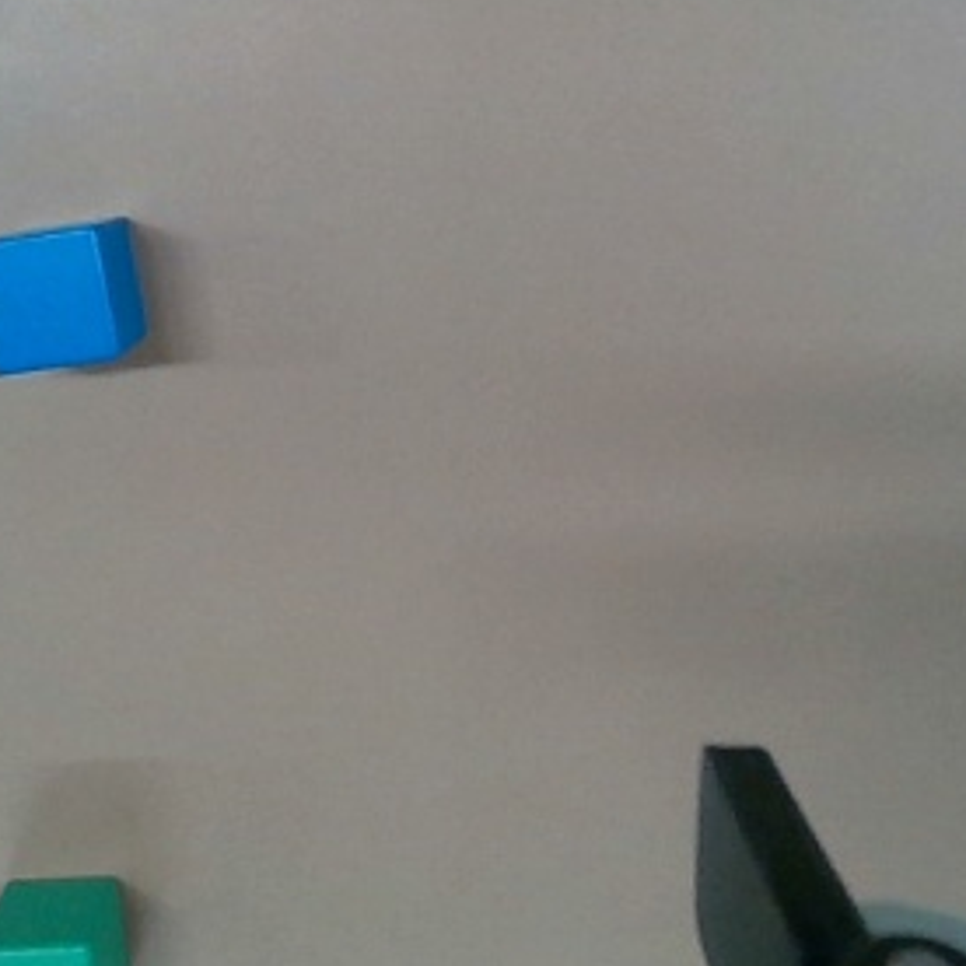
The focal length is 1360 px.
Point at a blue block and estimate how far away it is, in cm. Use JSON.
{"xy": [57, 295], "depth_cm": 49.8}
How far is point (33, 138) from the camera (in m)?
0.536
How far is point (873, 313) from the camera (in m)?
0.540
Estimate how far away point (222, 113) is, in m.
0.534
